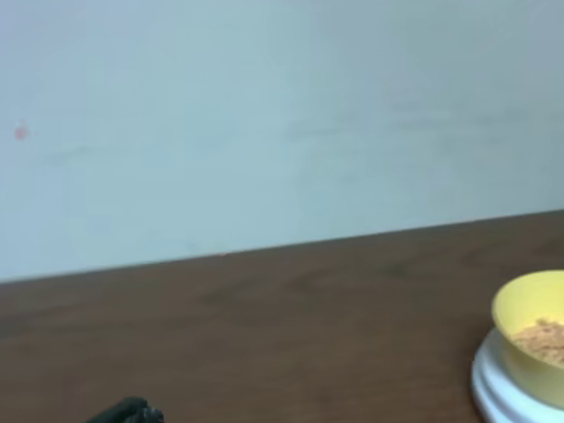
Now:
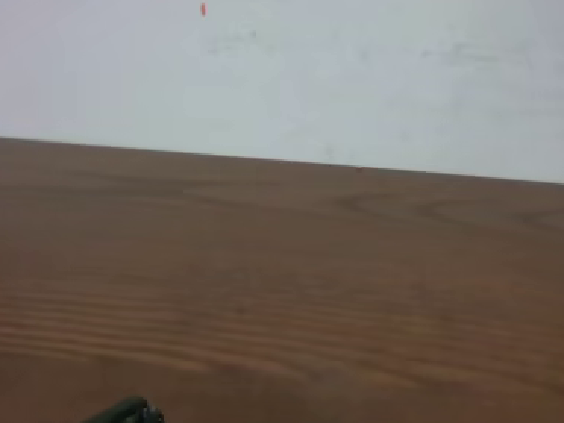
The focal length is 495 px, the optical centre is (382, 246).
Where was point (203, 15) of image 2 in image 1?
[28, 135]
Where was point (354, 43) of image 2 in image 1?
[192, 138]
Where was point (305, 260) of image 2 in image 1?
[178, 370]
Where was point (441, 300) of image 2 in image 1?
[320, 379]
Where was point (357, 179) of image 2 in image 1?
[224, 267]
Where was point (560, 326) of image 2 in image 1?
[433, 376]
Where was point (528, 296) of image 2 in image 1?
[401, 353]
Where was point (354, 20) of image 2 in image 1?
[187, 117]
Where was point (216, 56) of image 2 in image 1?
[48, 174]
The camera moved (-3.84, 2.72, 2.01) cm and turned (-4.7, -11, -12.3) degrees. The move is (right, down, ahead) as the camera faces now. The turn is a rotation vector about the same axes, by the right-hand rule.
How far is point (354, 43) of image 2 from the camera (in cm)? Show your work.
Match in image 1: (192, 138)
Lens distortion: small
Corrected for the turn = (192, 138) rotated by (4.7, 11, 12.3) degrees = (321, 74)
Shift in x = 321 - 354 = -33 px
Pixels from centre = 321 - 382 = -61 px
Depth = (focal length * move right - pixels from centre * move ahead) / shift = (495 * (-3.84) - (-61) * 2.01) / (-33) = (-1900.8 - (-122.61)) / (-33) = -1778.19 / (-33) = 53.9 cm
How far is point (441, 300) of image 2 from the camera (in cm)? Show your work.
Match in image 1: (320, 379)
Lens distortion: small
Corrected for the turn = (320, 379) rotated by (4.7, 11, 12.3) degrees = (393, 330)
Shift in x = 393 - 441 = -48 px
Pixels from centre = 393 - 382 = 11 px
Depth = (focal length * move right - pixels from centre * move ahead) / shift = (495 * (-3.84) - 11 * 2.01) / (-48) = (-1900.8 - 22.11) / (-48) = -1922.91 / (-48) = 40.1 cm
